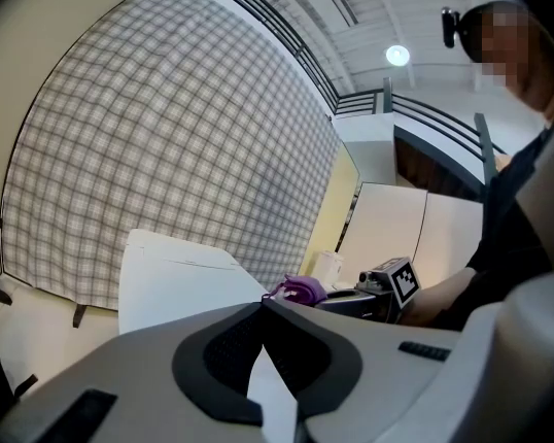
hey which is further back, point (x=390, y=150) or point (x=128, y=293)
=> Point (x=390, y=150)
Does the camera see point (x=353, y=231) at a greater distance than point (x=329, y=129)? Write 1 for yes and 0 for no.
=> 1
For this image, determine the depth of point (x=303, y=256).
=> 1.46 meters
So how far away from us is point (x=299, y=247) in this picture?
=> 1.38 meters
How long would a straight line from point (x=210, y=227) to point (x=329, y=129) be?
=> 1.38 meters
